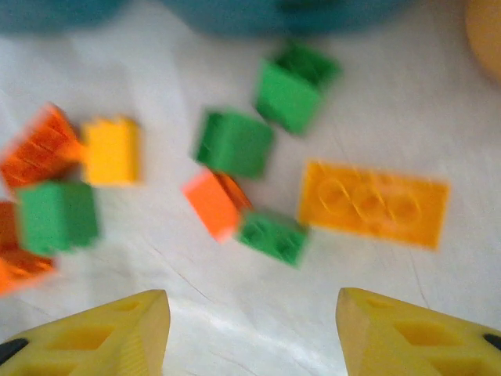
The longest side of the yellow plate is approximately 2.5 inches.
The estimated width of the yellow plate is 1.2 inches.
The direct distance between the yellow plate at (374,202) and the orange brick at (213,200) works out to 3.1 inches.
